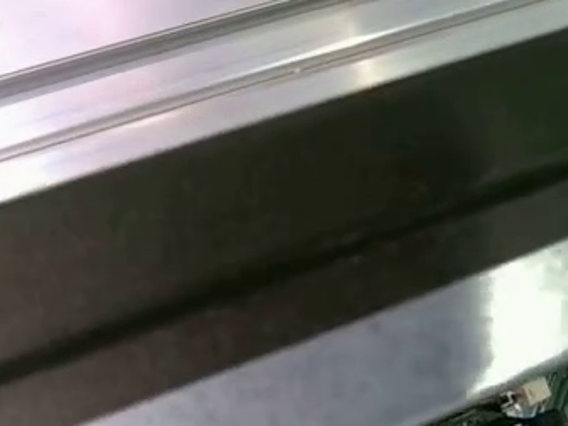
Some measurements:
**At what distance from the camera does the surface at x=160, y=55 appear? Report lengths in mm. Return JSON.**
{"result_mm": 222}

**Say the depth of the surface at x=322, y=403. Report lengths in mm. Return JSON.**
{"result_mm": 35}

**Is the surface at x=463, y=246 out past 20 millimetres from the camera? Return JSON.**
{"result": true}

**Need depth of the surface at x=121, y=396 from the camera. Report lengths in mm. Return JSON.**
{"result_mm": 34}

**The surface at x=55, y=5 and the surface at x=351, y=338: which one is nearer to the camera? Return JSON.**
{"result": "surface at x=351, y=338"}

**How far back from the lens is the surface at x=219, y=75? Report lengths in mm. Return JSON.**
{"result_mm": 222}

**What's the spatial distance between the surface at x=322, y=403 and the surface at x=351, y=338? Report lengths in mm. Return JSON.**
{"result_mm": 4}

